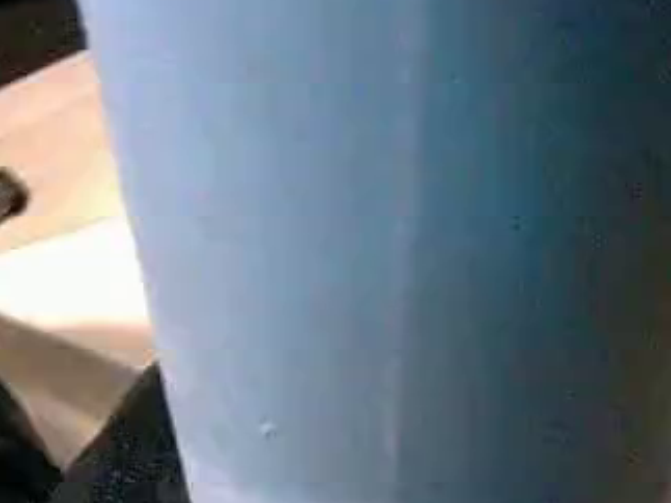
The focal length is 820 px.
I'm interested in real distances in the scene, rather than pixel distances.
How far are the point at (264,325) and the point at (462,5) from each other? ~2.3cm
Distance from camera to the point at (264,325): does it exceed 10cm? no
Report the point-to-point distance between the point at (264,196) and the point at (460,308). ~1.2cm
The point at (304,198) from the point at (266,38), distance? ~0.9cm
